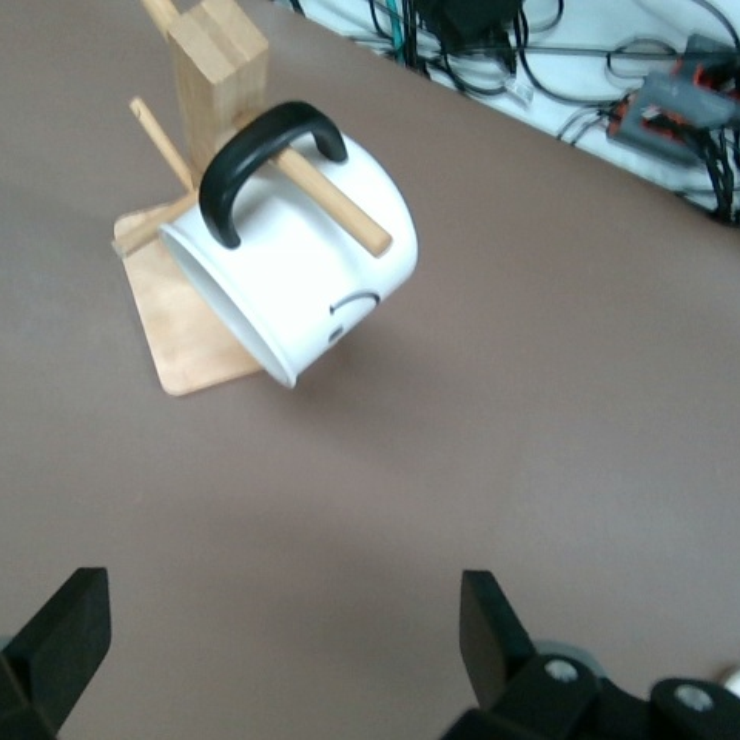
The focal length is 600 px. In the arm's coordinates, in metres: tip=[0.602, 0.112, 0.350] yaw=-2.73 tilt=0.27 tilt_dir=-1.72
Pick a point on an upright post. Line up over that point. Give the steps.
Upright post: pixel (218, 62)
Where the gripper would land: (252, 506)
Offset right in the image: about -0.020 m
Offset up in the image: about 0.170 m
Image right, in the arm's axes = (cos(yaw), sin(yaw)) = (cos(-2.73), sin(-2.73)) = (-0.916, -0.400)
Image up, in the arm's axes = (-sin(yaw), cos(yaw)) = (0.400, -0.916)
Move = offset right * image right + offset up * image up = -0.020 * (-0.916, -0.400) + 0.170 * (0.400, -0.916) = (0.086, -0.148) m
Target = tip + move = (0.602, 0.112) + (0.086, -0.148) = (0.688, -0.036) m
Length of the move = sqrt(0.086^2 + (-0.148)^2) = 0.171 m
Lined up already (within 0.02 m)? 0.171 >= 0.02, so no
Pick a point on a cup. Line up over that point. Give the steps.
Cup: pixel (302, 255)
Where the gripper would land: (252, 506)
Offset right in the image: about 0.013 m
Offset up in the image: about 0.122 m
Image right, in the arm's axes = (cos(yaw), sin(yaw)) = (cos(-2.73), sin(-2.73)) = (-0.916, -0.400)
Image up, in the arm's axes = (-sin(yaw), cos(yaw)) = (0.400, -0.916)
Move = offset right * image right + offset up * image up = 0.013 * (-0.916, -0.400) + 0.122 * (0.400, -0.916) = (0.037, -0.117) m
Target = tip + move = (0.602, 0.112) + (0.037, -0.117) = (0.639, -0.005) m
Length of the move = sqrt(0.037^2 + (-0.117)^2) = 0.123 m
Lined up already (within 0.02 m)? 0.123 >= 0.02, so no
